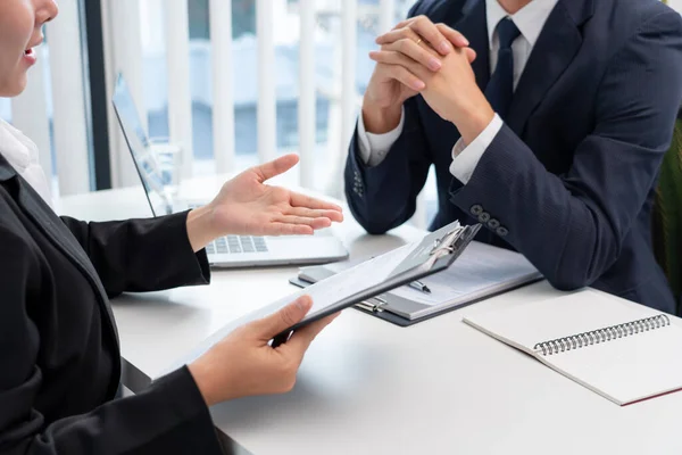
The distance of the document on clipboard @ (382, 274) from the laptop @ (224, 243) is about 0.5 m.
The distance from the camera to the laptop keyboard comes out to 1.8 m.
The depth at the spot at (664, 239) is 1.9 m.
